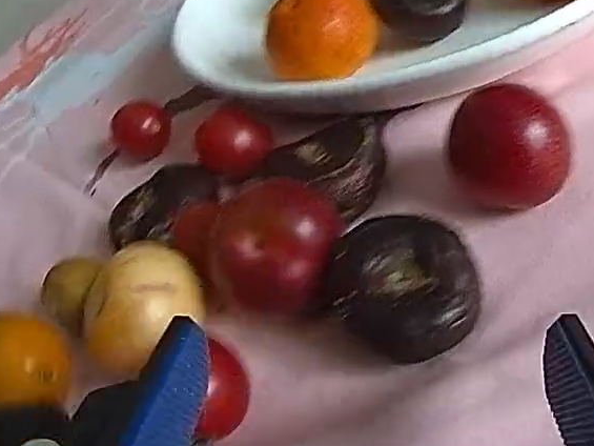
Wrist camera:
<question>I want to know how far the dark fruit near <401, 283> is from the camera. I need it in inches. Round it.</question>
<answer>6 inches</answer>
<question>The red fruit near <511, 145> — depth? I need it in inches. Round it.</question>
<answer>7 inches</answer>
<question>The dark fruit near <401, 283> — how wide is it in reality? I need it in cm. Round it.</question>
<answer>4 centimeters</answer>
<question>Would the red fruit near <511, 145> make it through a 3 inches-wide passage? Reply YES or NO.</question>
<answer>YES</answer>
